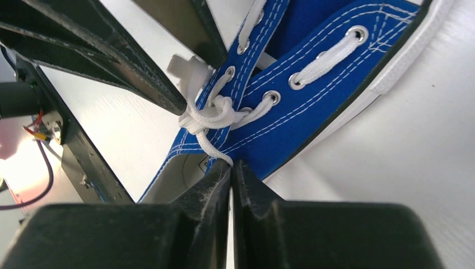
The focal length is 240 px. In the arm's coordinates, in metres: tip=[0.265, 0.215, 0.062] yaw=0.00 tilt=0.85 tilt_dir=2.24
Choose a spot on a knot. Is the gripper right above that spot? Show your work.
Knot: at (215, 115)
Where the gripper would land: (234, 161)
Offset right in the image ~ 0.003 m
Offset up in the image ~ 0.033 m
Image right, in the arm's axes = (cos(yaw), sin(yaw)) = (cos(0.00), sin(0.00)) = (1.000, 0.000)
Image up, in the arm's axes = (-sin(yaw), cos(yaw)) = (0.000, 1.000)
Move = offset right * image right + offset up * image up = 0.003 * (1.000, 0.000) + 0.033 * (0.000, 1.000) = (0.003, 0.033) m
Goal = tip + move = (0.265, 0.215) + (0.003, 0.033) = (0.268, 0.248) m
Distance to move = sqrt(0.003**2 + 0.033**2) = 0.033 m
Lined up (within 0.02 m)? 0.033 >= 0.02, so no
